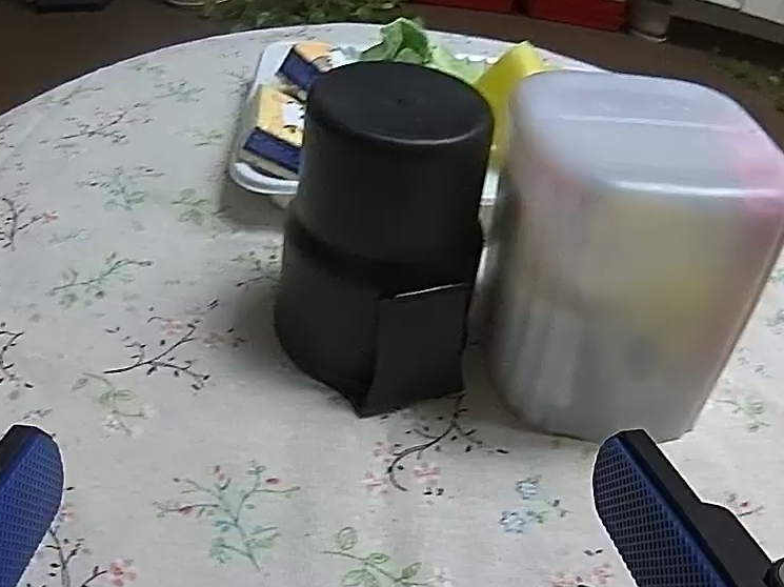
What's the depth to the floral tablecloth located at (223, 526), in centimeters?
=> 21.1 centimeters
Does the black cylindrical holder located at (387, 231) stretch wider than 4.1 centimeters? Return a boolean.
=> true
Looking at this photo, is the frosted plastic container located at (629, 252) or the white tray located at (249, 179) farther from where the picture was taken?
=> the white tray
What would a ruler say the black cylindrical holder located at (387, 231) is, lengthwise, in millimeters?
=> 135 millimeters
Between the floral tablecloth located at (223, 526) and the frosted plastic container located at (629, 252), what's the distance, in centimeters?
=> 16.4 centimeters
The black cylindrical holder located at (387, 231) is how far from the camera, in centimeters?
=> 21.7 centimeters
